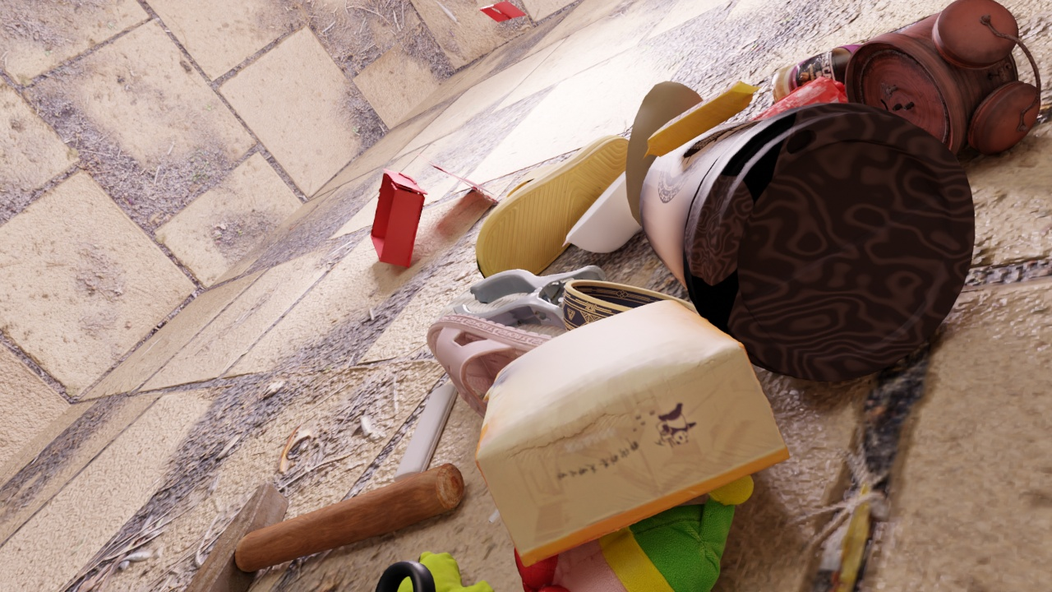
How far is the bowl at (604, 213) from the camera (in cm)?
83.8
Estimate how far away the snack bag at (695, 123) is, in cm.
55.1
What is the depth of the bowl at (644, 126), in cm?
78.0
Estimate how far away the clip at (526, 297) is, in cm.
73.3
